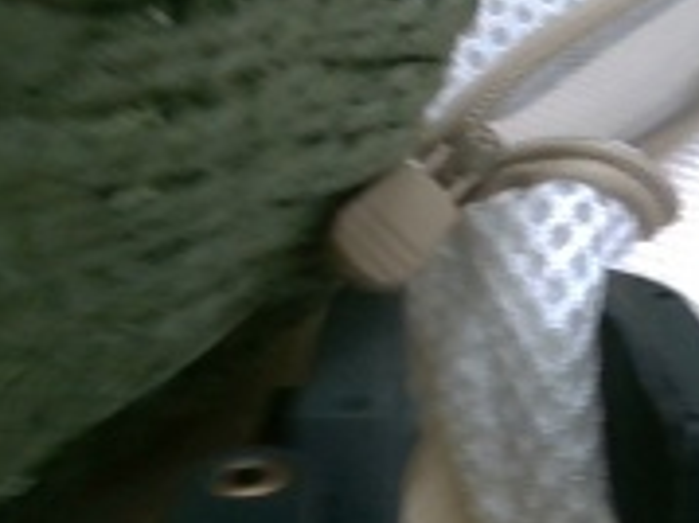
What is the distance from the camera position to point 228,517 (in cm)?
6.4

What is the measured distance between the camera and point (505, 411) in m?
0.09

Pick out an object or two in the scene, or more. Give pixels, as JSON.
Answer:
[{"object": "drawstring toggle", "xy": [392, 228]}]

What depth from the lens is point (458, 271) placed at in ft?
0.32

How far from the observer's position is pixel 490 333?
0.09 m

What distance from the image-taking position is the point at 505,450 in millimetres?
91

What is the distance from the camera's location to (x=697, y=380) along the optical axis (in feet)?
0.24

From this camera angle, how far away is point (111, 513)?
9.0 cm

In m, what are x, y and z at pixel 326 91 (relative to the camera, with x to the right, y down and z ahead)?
(-0.002, -0.016, 0.083)

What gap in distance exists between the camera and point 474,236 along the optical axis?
99mm
